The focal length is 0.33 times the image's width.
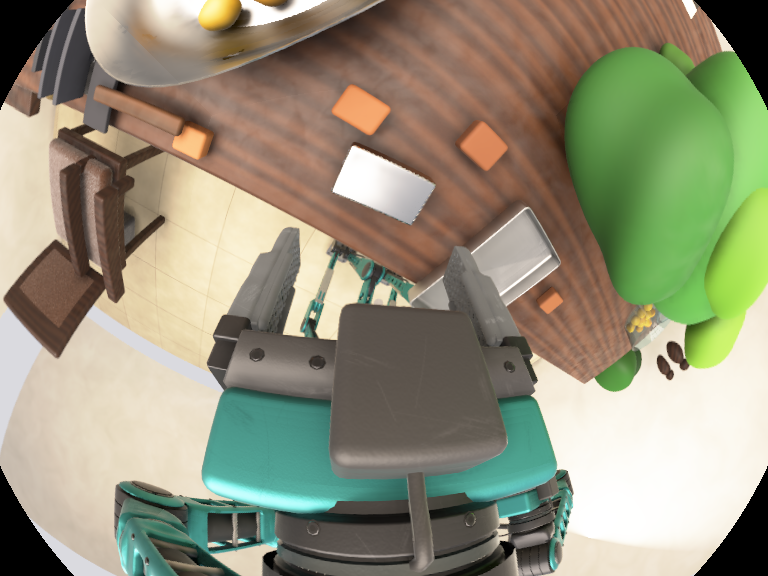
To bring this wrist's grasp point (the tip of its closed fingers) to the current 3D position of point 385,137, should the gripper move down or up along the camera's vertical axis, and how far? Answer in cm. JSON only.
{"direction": "up", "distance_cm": 17.5}

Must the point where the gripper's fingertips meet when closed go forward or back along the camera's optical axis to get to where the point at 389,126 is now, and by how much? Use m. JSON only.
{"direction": "forward", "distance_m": 0.125}

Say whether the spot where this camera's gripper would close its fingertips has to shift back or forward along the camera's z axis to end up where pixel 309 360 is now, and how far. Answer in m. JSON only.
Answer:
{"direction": "back", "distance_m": 0.090}

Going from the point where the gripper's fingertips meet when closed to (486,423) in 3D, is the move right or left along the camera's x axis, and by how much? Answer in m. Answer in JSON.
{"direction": "right", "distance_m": 0.023}

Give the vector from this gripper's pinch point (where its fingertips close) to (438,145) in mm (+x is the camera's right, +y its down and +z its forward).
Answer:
(78, -170, 143)

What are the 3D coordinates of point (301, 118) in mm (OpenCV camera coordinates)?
(-106, -218, 266)

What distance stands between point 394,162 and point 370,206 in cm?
6.6

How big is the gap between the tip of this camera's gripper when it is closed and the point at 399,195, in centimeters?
18.6

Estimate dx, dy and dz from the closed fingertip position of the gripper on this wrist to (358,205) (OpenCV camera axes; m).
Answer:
(-0.032, -0.099, 0.198)

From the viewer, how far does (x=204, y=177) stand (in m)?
0.933

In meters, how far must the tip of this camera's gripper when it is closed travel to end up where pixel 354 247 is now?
0.253

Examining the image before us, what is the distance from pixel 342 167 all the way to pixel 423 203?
115 mm

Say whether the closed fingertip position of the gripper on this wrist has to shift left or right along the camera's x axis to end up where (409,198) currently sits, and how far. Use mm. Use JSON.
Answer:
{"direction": "right", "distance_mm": 38}

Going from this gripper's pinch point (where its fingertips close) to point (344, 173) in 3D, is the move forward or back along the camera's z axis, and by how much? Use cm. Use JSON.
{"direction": "forward", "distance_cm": 13.3}

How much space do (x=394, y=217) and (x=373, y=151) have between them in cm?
9.3

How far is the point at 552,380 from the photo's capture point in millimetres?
1892

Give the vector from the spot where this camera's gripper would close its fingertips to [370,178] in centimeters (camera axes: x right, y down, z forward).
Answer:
(-1.2, -11.5, 13.9)

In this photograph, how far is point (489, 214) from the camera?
0.369 meters

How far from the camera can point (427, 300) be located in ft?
1.579

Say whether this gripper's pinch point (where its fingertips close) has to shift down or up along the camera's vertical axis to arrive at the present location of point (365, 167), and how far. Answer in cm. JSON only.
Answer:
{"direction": "up", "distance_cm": 12.6}
